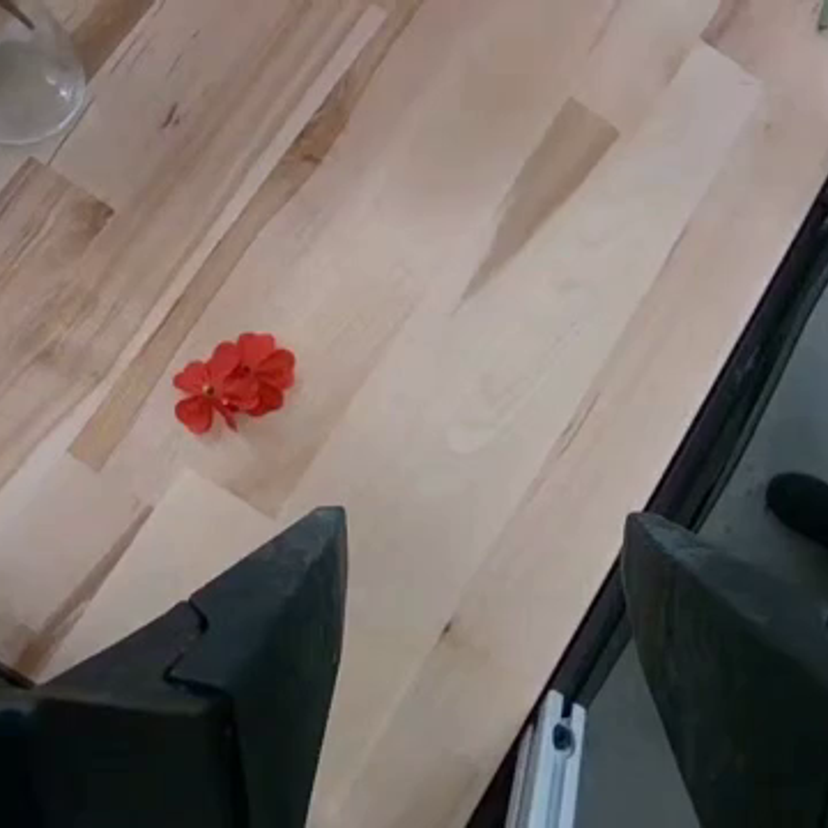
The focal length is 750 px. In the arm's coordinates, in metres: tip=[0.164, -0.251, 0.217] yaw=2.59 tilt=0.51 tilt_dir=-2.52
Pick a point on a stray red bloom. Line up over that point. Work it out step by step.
Stray red bloom: at (235, 382)
Spot straight below the gripper: (345, 525)
Gap right in the picture ≈ -0.047 m
Gap up in the picture ≈ 0.059 m
Picture right, in the arm's axes = (cos(yaw), sin(yaw)) = (cos(2.59), sin(2.59)) = (-0.852, 0.524)
Picture up, in the arm's axes = (-sin(yaw), cos(yaw)) = (-0.524, -0.852)
Move = gap right * picture right + gap up * picture up = -0.047 * (-0.852, 0.524) + 0.059 * (-0.524, -0.852) = (0.009, -0.075) m
New position = tip + move = (0.164, -0.251) + (0.009, -0.075) = (0.173, -0.326) m
Distance to move = sqrt(0.009^2 + (-0.075)^2) = 0.076 m
Lined up before the move (within 0.02 m)? 0.076 >= 0.02, so no
